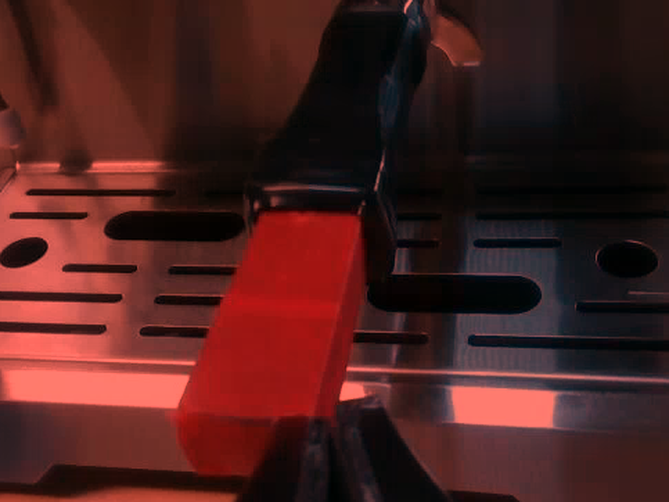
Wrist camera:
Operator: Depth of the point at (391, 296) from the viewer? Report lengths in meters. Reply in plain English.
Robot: 0.289 m, roughly.
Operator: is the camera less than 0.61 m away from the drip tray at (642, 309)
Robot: Yep
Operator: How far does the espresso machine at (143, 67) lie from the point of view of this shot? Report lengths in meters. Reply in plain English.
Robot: That's 0.333 m.
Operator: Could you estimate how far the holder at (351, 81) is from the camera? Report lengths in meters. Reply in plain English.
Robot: I'd say 0.186 m.
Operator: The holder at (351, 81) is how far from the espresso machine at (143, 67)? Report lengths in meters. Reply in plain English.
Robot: Approximately 0.170 m.
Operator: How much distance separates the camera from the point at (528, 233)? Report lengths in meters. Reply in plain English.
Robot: I'd say 0.299 m.
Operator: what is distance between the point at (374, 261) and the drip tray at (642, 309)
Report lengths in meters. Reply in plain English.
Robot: Around 0.137 m.
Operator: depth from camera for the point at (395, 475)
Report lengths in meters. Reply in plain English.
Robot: 0.089 m or so.
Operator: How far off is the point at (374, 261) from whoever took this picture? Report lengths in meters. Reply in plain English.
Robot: Its depth is about 0.161 m.
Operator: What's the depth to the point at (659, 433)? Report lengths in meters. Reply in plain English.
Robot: Depth: 0.235 m.
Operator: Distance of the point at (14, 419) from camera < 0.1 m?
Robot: Nope
